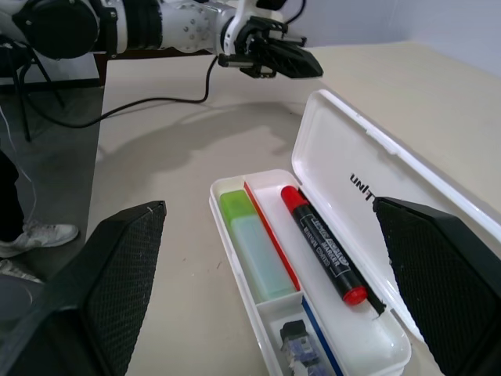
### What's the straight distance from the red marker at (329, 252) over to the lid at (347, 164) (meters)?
~0.074 meters.

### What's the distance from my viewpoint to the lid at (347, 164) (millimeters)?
~255 millimeters.

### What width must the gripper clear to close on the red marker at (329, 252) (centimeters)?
~2.1 centimeters.

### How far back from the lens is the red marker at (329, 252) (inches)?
~9.7 inches.

